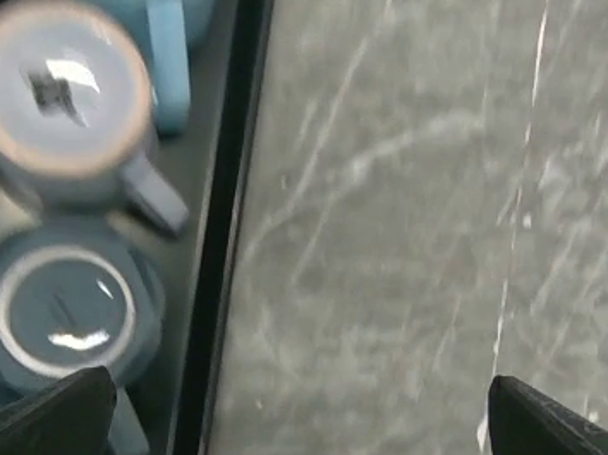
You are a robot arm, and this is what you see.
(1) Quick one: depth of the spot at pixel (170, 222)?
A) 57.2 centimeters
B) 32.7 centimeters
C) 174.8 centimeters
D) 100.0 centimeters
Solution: B)
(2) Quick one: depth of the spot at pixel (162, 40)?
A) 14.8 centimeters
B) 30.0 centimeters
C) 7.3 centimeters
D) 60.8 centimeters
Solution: B)
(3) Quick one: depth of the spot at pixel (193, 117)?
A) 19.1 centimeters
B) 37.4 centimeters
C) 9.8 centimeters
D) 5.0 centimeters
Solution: B)
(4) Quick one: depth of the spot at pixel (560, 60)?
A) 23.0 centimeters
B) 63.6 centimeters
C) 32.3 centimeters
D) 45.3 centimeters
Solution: D)
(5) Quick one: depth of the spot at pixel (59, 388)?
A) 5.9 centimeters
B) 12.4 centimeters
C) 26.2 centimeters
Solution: B)
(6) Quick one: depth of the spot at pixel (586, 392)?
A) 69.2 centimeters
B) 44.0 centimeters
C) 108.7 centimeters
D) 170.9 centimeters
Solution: B)
